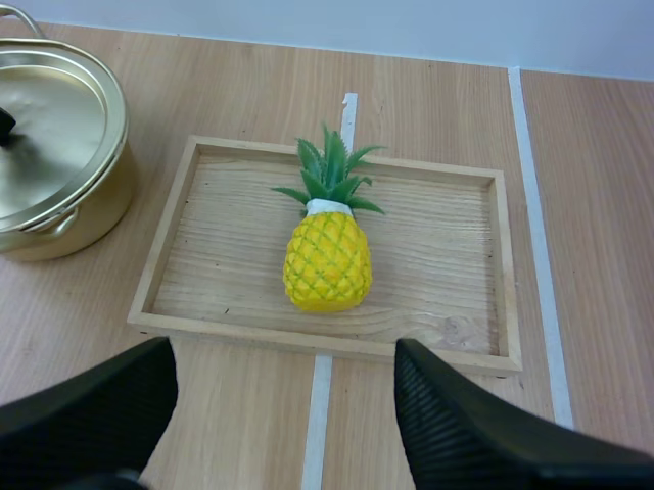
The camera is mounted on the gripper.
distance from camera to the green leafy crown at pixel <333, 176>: 11 inches
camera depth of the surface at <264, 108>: 15 inches
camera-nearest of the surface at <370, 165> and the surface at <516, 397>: the surface at <516, 397>
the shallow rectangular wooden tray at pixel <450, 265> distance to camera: 12 inches
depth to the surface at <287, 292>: 10 inches
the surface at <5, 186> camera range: 10 inches
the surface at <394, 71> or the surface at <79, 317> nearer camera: the surface at <79, 317>
